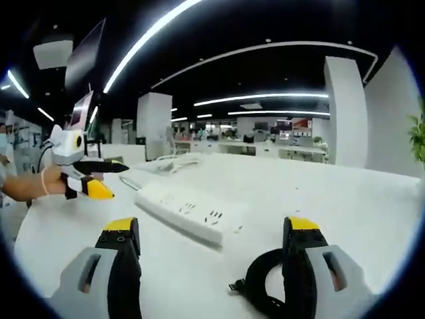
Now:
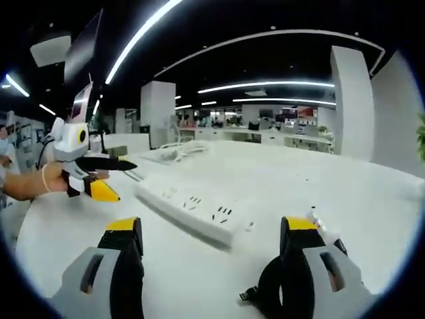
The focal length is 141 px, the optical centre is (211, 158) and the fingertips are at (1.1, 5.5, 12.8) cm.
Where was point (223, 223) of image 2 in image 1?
[214, 225]
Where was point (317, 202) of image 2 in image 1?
[305, 208]
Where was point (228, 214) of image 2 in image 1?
[219, 217]
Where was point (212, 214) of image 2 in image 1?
[204, 218]
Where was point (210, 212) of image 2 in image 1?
[203, 216]
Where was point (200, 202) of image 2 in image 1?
[194, 207]
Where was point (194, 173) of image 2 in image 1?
[189, 182]
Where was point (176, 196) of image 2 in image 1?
[172, 202]
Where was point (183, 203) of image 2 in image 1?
[179, 209]
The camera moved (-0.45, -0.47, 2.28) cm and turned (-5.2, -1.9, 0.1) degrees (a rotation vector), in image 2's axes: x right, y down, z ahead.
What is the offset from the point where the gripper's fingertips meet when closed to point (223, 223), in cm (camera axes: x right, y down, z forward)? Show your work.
In image 1: (214, 225)
Lens distortion: small
With the camera's turn undone = (214, 225) rotated by (5.2, 1.9, -0.1) degrees = (219, 210)
Disparity in y = 210 - 223 = -13 px
Pixels from centre = 210 - 158 = 52 px
Depth = (focal length * move down - pixels from centre * move ahead) / disparity = (141 * (-0.47) - 52 * 2.28) / (-13) = (-66.27 - 118.56) / (-13) = -184.83 / (-13) = 14.2 cm
Right of the camera: about 1.3 cm
Down from the camera: about 7.0 cm
Offset = (right, down, depth) - fingertips = (1.3, 7.0, 14.2) - (1.1, 5.5, 12.8) = (0.2, 1.5, 1.4) cm
Between the fingers? maybe
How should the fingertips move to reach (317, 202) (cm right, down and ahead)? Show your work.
In image 1: (305, 208)
Lens distortion: too large to triangulate
Depth by eye: about 19.9 cm
Right of the camera: about 19.9 cm
Down from the camera: about 8.2 cm
Offset = (right, down, depth) - fingertips = (19.9, 8.2, 19.9) - (1.1, 5.5, 12.8) = (18.8, 2.7, 7.1) cm
Between the fingers? no
